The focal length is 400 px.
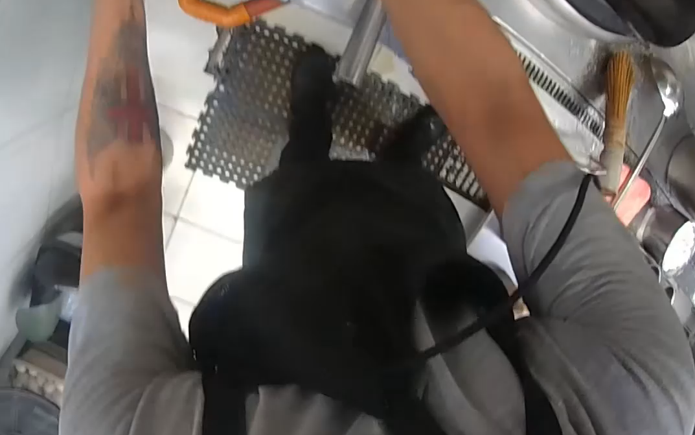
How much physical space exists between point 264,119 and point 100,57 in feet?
3.461

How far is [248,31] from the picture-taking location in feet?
3.887

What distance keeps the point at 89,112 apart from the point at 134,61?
0.221ft

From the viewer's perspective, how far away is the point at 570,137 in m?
0.609

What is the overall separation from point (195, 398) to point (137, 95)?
279 millimetres

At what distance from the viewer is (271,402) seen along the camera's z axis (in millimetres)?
219

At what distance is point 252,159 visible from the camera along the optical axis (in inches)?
54.81

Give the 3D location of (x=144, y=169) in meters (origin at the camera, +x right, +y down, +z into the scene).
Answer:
(-0.187, -0.047, 0.334)

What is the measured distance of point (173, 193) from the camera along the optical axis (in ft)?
4.603

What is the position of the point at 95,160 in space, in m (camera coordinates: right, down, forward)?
(-0.225, -0.055, 0.304)

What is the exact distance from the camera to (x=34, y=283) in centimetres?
96.3

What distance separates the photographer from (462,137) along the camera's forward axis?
0.325m

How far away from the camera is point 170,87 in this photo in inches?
48.81

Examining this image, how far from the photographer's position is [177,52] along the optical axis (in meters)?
1.179

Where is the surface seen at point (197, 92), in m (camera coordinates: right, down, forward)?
(-0.499, -0.438, 1.246)
